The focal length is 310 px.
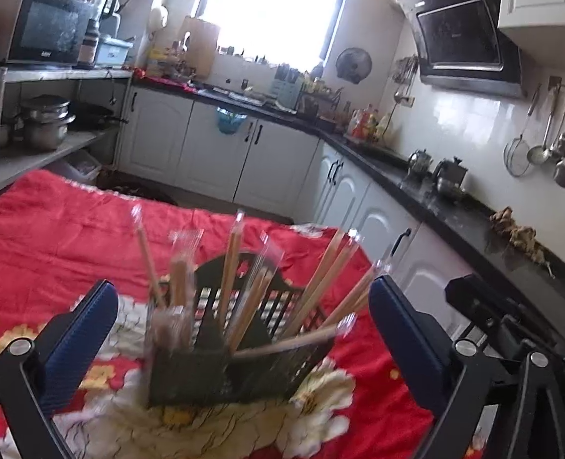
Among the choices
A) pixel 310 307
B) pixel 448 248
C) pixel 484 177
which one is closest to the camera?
pixel 310 307

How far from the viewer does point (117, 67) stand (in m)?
1.43

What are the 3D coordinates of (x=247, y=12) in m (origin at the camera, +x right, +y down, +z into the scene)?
(-0.226, -1.732, 2.038)

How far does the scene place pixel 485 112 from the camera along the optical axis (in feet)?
4.05

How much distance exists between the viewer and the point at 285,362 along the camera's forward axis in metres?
0.29

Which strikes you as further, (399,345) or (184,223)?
(184,223)

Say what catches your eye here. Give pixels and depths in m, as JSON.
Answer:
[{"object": "dark green perforated utensil caddy", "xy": [235, 367], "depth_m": 0.276}, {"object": "red flowered cloth", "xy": [49, 232], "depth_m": 0.402}]

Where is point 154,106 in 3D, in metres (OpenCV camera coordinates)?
(-0.779, -0.758, 1.690)

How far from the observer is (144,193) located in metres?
1.85

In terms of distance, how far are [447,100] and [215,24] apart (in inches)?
69.13

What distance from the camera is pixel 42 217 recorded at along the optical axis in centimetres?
41.9

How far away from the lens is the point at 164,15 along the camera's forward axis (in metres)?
1.72

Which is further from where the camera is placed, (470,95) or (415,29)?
(415,29)

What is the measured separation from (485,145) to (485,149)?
0.070 feet

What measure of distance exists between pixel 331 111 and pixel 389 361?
2.16 meters

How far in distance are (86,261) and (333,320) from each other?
358mm

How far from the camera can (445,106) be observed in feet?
5.14

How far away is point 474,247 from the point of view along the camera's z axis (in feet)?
2.00
